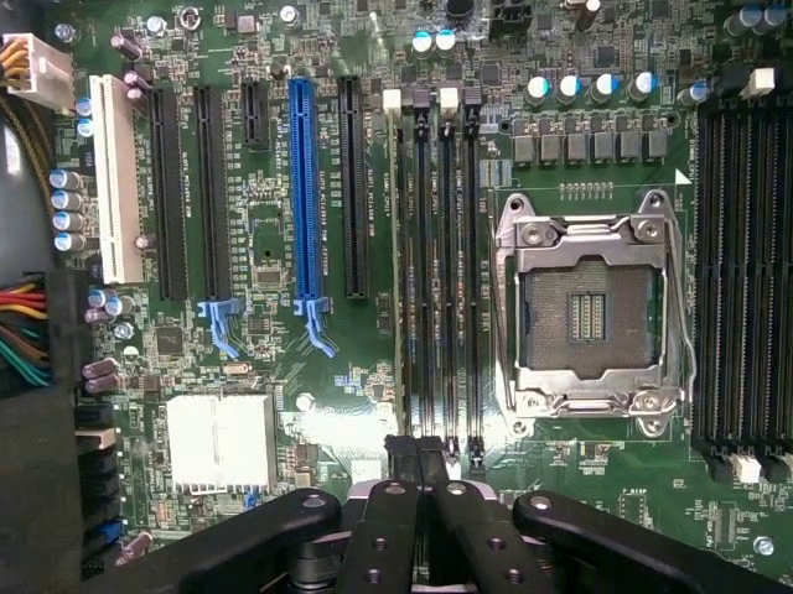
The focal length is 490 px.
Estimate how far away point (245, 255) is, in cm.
21.5
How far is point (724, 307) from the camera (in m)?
0.198
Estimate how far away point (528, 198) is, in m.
0.203
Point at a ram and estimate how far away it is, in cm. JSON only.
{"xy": [399, 274], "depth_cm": 20.8}
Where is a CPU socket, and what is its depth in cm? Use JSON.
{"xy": [590, 309], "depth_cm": 20.3}
